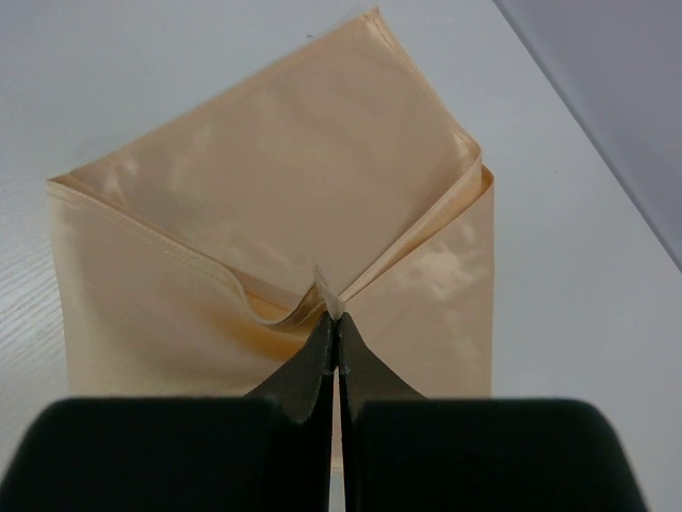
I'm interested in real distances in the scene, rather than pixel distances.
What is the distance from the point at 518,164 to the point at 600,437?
1.251ft

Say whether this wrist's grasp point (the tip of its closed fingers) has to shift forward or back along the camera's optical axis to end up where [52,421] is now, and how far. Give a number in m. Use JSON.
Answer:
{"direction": "back", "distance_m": 0.116}

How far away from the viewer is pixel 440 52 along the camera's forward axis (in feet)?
1.18

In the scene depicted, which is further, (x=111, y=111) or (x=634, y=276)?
(x=634, y=276)

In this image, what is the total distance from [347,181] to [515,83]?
0.21 meters

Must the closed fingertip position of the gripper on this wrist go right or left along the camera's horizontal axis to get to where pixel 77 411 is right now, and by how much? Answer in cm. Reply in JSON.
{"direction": "left", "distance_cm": 1.9}

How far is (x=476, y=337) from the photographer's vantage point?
0.32 meters

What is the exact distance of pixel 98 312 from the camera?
0.683 feet

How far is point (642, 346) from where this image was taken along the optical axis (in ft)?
1.29

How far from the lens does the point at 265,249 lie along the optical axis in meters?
0.27

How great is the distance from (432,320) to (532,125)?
0.725ft

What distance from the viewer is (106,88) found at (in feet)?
0.82

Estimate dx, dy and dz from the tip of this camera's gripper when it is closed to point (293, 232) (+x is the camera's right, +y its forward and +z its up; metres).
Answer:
(-0.029, 0.131, 0.038)

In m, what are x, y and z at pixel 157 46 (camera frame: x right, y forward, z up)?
(-0.117, 0.266, 0.136)

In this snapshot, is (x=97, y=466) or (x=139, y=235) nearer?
(x=97, y=466)

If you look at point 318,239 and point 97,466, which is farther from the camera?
point 318,239

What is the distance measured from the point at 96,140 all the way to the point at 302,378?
227 mm

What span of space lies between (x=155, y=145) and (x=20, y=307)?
0.380ft

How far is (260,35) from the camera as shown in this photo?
297 mm

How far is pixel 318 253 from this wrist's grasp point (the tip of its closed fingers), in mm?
138

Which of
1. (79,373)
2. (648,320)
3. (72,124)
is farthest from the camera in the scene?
(648,320)

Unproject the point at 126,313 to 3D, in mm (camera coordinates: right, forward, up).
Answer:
(-107, 209, -28)

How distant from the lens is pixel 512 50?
0.40m

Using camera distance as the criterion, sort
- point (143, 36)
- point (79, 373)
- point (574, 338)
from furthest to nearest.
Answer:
point (574, 338) > point (143, 36) > point (79, 373)

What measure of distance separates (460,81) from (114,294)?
0.32 meters

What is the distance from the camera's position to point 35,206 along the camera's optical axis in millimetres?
226

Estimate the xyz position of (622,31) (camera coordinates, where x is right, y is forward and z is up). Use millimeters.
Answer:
(253, 368, 201)
